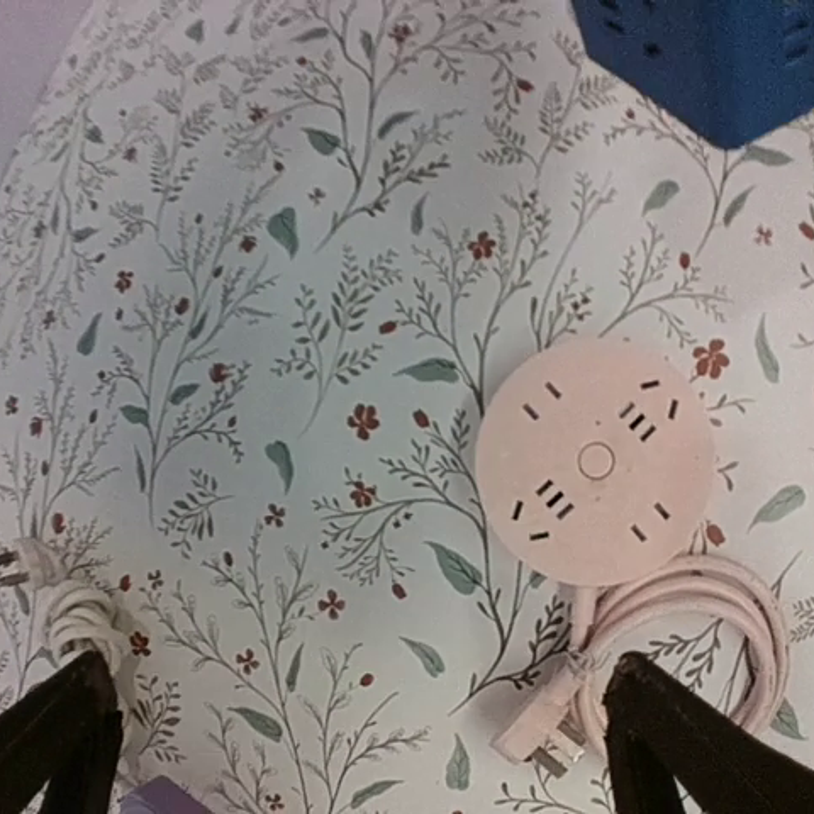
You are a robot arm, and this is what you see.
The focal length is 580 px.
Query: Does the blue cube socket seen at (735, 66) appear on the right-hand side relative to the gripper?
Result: yes
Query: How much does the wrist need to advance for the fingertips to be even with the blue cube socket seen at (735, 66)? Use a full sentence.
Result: The forward offset of the blue cube socket seen at (735, 66) from the gripper's fingertips along the gripper's pointing direction is 3.8 cm.
